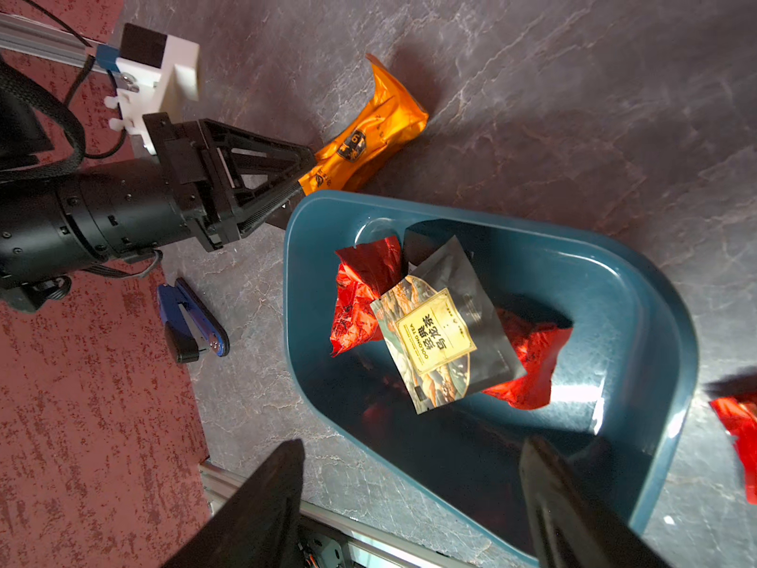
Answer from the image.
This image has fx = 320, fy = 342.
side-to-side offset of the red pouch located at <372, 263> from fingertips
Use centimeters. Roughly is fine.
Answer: Left: 3 cm
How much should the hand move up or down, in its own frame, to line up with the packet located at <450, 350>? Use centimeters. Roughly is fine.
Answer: Down: 3 cm
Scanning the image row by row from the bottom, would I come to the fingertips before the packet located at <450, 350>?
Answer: Yes
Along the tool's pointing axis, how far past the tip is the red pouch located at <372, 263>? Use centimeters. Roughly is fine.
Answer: ~15 cm
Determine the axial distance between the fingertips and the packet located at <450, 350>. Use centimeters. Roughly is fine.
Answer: ~9 cm
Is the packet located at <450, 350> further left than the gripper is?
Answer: No
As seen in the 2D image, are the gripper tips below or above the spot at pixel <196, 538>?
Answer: Above
